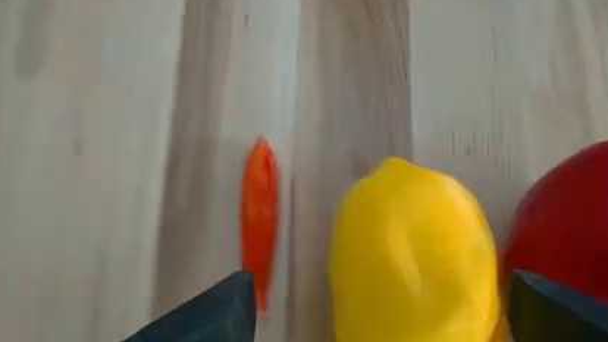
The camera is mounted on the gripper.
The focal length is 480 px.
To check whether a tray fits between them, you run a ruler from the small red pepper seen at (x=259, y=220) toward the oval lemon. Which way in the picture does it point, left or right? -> Right
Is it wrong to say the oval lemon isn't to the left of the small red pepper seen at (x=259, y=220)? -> No
